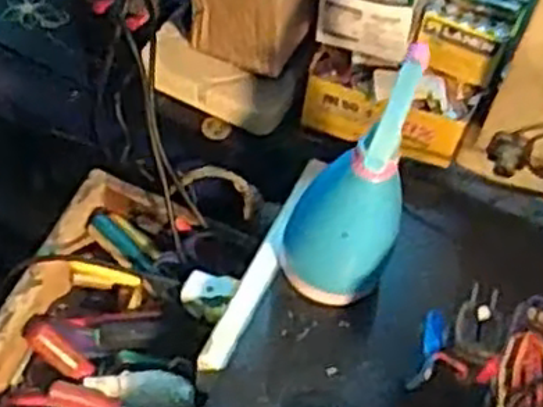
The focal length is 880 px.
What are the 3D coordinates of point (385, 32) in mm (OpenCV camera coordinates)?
(92, -138, 724)

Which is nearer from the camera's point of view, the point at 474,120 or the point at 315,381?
the point at 315,381

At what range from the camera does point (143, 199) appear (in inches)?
32.13

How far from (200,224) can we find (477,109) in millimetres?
262

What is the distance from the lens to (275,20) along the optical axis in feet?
2.263

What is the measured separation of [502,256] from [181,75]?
32.2 cm

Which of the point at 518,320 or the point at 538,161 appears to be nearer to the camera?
the point at 518,320

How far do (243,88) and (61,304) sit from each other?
0.265 metres

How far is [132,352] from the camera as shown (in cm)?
76.4

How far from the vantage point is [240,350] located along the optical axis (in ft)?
2.191

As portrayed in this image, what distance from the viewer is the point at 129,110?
827 mm

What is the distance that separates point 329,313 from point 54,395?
0.804 feet

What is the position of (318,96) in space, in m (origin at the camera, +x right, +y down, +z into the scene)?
(0.041, -0.093, 0.774)

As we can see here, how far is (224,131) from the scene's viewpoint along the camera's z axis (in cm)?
80.1

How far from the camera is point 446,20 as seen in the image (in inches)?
29.44

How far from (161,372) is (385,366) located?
7.67 inches

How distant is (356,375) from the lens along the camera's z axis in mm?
665

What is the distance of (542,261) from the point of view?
2.498 feet

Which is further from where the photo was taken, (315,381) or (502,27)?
(502,27)

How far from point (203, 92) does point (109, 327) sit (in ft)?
0.746

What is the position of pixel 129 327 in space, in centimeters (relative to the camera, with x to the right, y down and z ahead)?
(-12.5, 10.9, 76.8)
